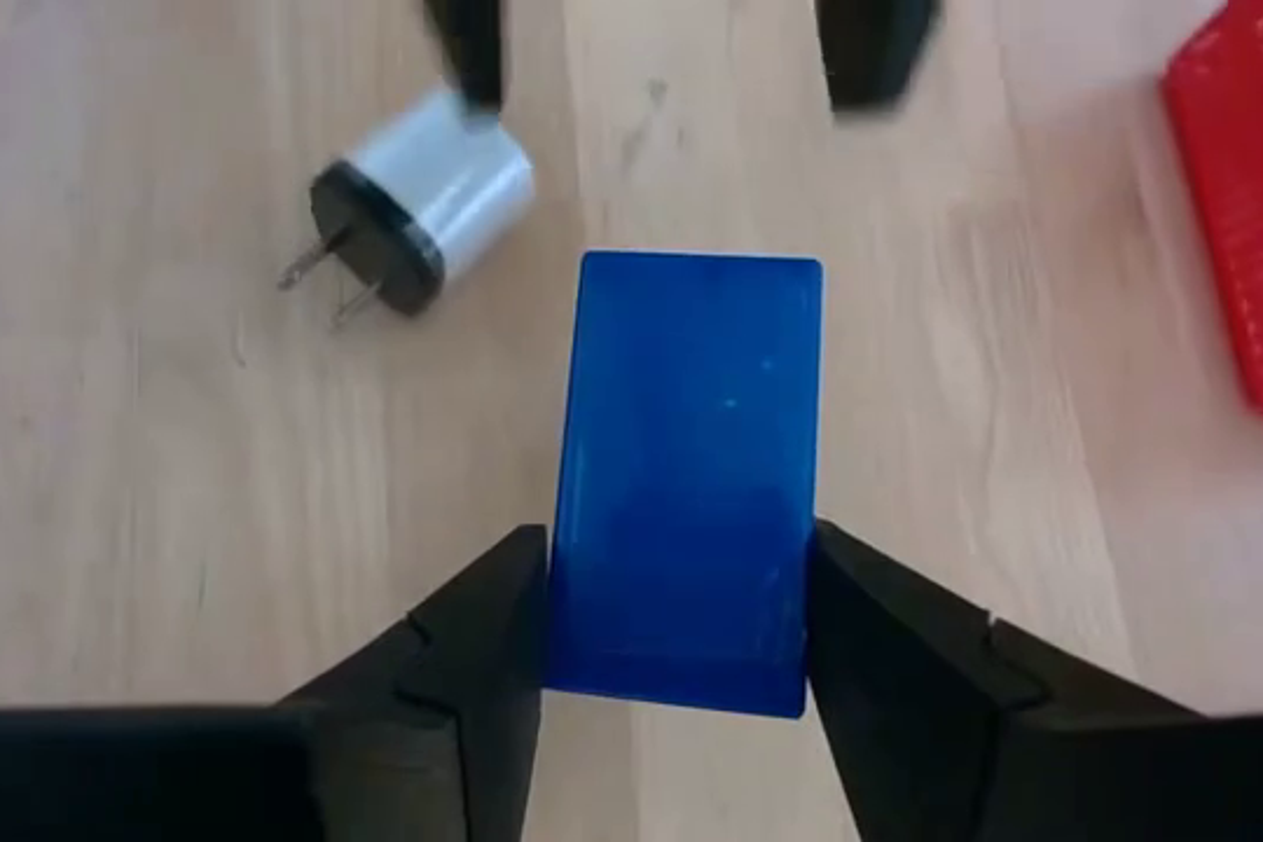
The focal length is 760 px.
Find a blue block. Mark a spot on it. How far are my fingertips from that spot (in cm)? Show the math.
Where the fingertips would meet: pixel (673, 557), depth: about 10.9 cm
Blue block: pixel (688, 457), depth: about 9.9 cm
Forward = object depth - fingertip depth = 9.9 - 10.9 = -1.0 cm
Right of the fingertips: about 0.1 cm
Down from the fingertips: about -1.5 cm
Total distance = sqrt(forward^2 + right^2 + down^2) = sqrt((-1.0)^2 + 0.1^2 + (-1.5)^2) = 1.8 cm
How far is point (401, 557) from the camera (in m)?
0.150
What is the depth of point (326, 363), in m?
0.155
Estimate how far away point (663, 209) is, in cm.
18.6
